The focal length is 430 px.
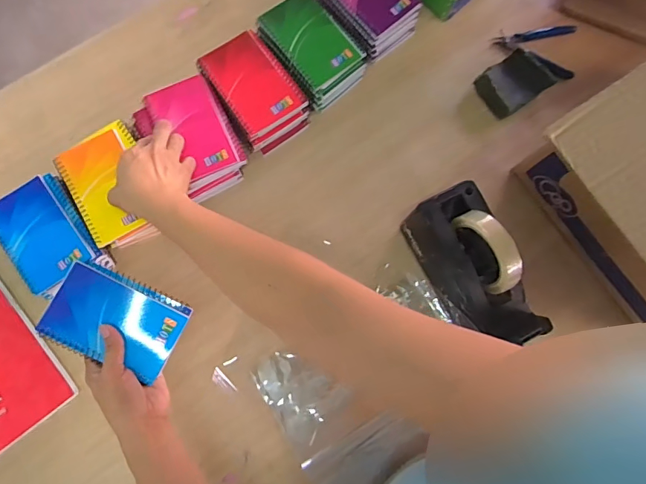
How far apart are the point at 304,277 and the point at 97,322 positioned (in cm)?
25.7

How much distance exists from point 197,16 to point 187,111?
21.8cm

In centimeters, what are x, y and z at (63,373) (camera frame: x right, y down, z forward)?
(-32.5, 16.4, 51.5)

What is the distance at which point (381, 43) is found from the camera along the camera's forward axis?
632 mm

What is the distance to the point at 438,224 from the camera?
518mm

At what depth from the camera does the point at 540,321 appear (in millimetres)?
518

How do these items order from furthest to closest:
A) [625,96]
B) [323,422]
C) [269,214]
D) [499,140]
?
[499,140]
[269,214]
[323,422]
[625,96]

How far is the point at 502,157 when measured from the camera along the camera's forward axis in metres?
0.655

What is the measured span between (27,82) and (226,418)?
0.526 meters

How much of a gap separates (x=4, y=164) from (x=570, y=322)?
81.7 cm

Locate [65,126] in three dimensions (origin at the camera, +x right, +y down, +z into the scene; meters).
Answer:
(-0.368, -0.165, 0.606)

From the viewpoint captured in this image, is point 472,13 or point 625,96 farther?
point 472,13

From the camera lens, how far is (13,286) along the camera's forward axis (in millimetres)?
534

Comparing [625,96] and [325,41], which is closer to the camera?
[625,96]

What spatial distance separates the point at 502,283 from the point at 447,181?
19.9 cm

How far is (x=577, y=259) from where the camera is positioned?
0.606 m

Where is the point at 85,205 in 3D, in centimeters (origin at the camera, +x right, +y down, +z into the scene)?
(-29.4, -4.4, 51.9)

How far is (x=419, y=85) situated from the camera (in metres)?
0.659

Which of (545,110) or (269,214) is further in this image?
(545,110)

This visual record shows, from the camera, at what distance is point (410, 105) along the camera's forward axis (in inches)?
25.65

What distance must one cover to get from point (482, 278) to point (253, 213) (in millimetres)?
308

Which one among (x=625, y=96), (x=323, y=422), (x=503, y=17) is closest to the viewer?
(x=625, y=96)

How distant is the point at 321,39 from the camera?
0.603 m
